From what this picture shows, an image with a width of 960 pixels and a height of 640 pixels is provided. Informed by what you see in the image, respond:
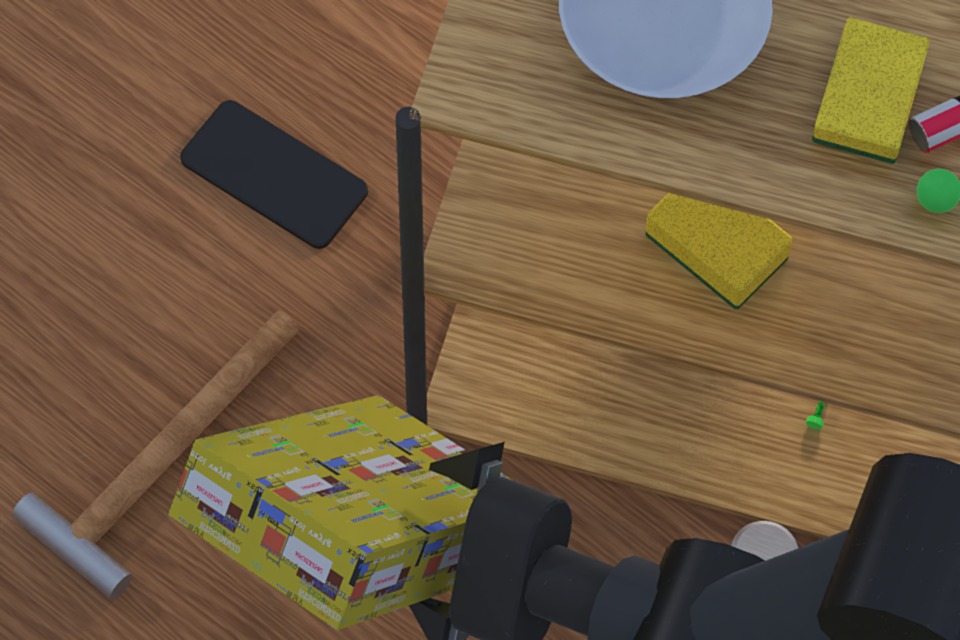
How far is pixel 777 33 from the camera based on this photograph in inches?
82.57

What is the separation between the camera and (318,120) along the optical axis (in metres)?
2.681

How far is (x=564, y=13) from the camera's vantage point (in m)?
2.062

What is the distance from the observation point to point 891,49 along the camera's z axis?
206.5cm

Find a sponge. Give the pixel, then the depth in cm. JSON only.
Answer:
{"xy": [870, 90], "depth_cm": 205.2}

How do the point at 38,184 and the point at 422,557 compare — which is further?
the point at 38,184

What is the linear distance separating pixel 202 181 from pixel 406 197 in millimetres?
534

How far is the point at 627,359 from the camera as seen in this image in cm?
257.7

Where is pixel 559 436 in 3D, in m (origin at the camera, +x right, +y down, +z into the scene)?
(0.066, 0.097, 2.547)

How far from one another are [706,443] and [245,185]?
459 mm

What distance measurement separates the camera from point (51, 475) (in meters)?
2.539

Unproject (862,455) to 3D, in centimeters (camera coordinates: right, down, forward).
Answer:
(31.8, 11.3, 254.1)

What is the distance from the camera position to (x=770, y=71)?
2085 millimetres

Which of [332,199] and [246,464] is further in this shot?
[332,199]

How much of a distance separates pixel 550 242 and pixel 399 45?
44.8 cm

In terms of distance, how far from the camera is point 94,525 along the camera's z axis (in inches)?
98.23

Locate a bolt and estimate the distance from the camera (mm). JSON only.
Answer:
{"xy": [816, 418], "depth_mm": 2540}

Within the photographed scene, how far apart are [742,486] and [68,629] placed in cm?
56.5
